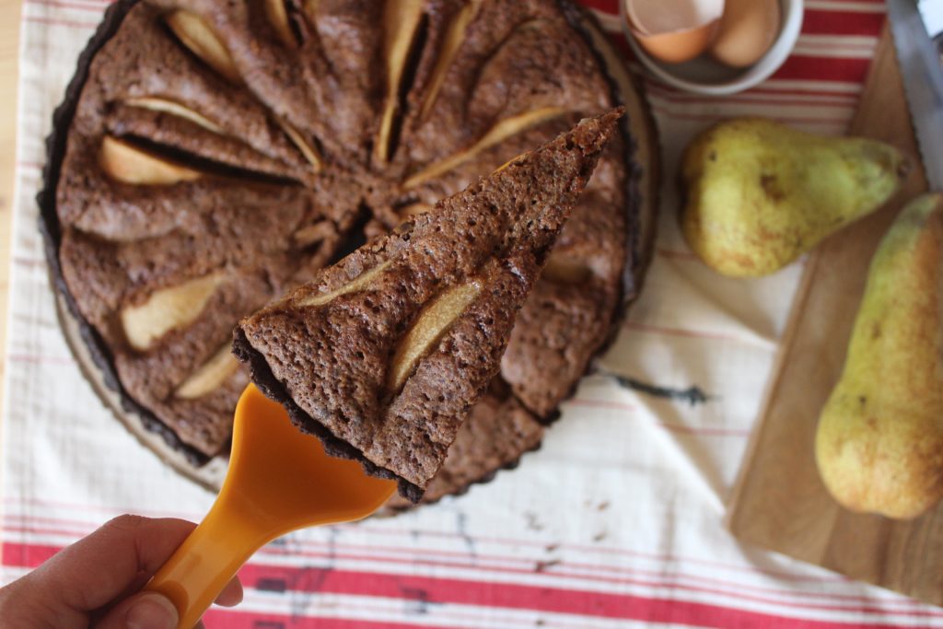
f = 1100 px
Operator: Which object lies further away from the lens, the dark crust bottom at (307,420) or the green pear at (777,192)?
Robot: The green pear
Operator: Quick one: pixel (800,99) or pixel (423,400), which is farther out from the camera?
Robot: Pixel (800,99)
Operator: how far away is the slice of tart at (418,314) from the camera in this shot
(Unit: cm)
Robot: 34.3 centimetres
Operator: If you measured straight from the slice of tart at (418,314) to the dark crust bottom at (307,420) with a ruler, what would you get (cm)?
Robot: 4.8 centimetres
